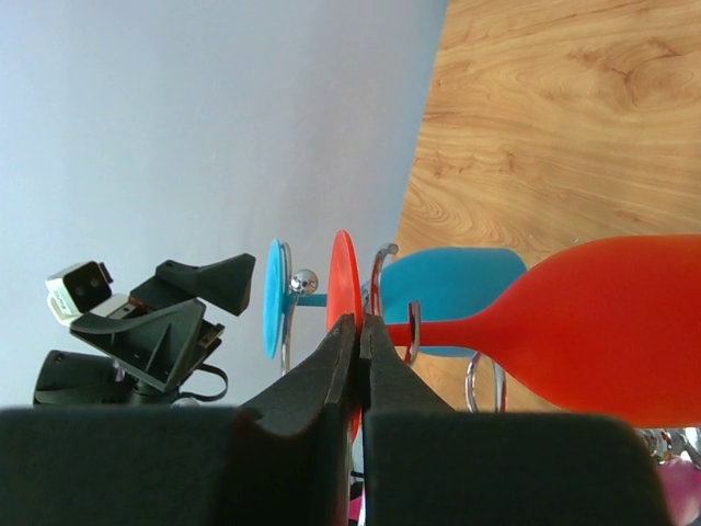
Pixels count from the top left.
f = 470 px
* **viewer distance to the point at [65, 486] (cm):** 3.1
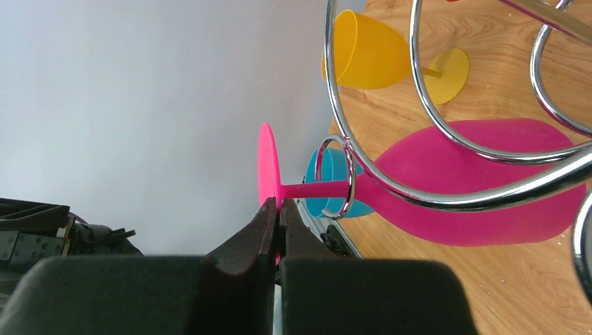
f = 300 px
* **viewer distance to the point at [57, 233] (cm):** 31.0
